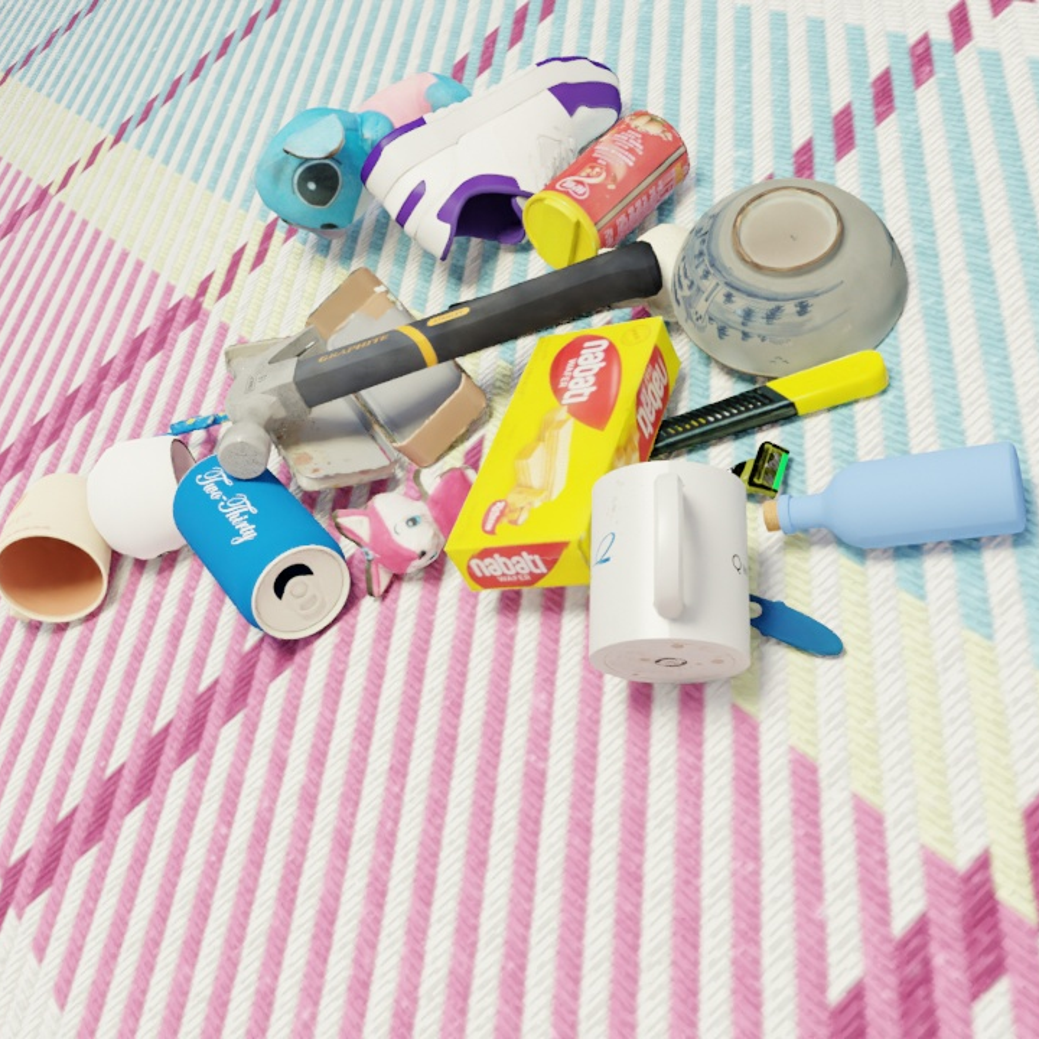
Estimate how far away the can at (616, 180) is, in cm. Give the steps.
Edges: (536, 253), (676, 131)
Physical size across the line of sight ≈ 13.7 cm
Size in pixels = √((676 − 536)² + (253 − 131)²) = 186 px
Focal length ≈ 1320 px
Depth = focal length × physical size ÷ size in pixels = 1320 × 13.7 ÷ 186 = 97.2 cm
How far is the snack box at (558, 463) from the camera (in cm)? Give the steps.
Edges: (630, 320), (503, 589)
Physical size across the line of sight ≈ 18.5 cm
Size in pixels = √((630 − 503)² + (589 − 320)²) = 297 px
Depth = focal length × physical size ÷ size in pixels = 1320 × 18.5 ÷ 297 = 82.2 cm
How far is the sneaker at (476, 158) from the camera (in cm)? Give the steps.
Edges: (370, 195), (618, 81)
Physical size across the line of sight ≈ 21.6 cm
Size in pixels = √((618 − 370)² + (195 − 81)²) = 273 px
Depth = focal length × physical size ÷ size in pixels = 1320 × 21.6 ÷ 273 = 104.4 cm
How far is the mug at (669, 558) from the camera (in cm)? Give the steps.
Edges: (669, 460), (669, 683)
Physical size across the line of sight ≈ 11.7 cm
Size in pixels = 683 − 460 = 223 px
Depth = focal length × physical size ÷ size in pixels = 1320 × 11.7 ÷ 223 = 69.3 cm
